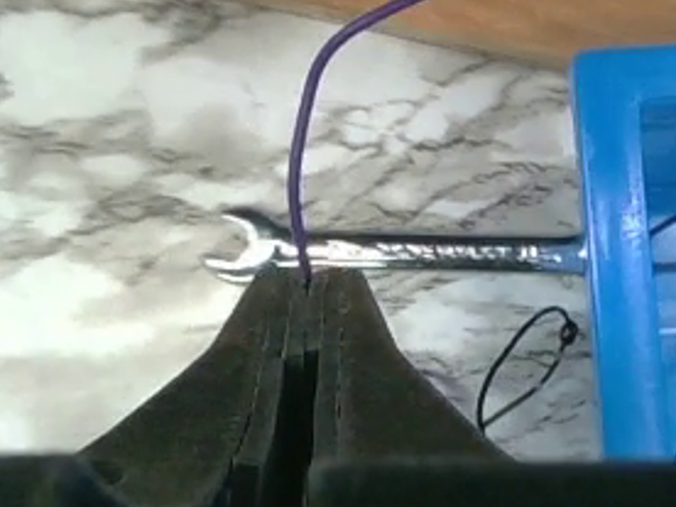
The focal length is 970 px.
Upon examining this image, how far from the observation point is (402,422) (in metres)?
0.087

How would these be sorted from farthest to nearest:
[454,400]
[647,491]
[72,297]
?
[72,297] → [454,400] → [647,491]

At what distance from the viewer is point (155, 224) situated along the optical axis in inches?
12.41

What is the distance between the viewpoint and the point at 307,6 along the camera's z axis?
0.994ft

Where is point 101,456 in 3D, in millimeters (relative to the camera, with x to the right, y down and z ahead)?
(-19, 16, 80)

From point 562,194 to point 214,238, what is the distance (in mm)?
111

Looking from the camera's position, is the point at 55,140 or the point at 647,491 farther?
the point at 55,140

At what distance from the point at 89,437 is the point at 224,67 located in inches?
4.99

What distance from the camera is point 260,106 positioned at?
0.313 metres

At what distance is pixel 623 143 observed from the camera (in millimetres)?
179

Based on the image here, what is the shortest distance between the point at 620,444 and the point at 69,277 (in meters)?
0.201

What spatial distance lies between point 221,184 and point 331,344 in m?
0.210

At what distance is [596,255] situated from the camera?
0.179m

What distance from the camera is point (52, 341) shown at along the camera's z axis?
0.317 m

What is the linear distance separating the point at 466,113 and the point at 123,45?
118 millimetres

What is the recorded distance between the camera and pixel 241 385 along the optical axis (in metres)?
0.097

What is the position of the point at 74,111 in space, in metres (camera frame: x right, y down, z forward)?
(-0.089, -0.048, 0.323)

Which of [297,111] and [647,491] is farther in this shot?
[297,111]

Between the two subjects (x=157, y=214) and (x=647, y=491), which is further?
(x=157, y=214)

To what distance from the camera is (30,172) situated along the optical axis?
324 millimetres

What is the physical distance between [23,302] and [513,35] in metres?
0.180

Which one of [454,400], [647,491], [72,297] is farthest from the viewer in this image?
[72,297]

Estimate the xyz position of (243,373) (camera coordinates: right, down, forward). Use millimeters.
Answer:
(-10, 12, 100)
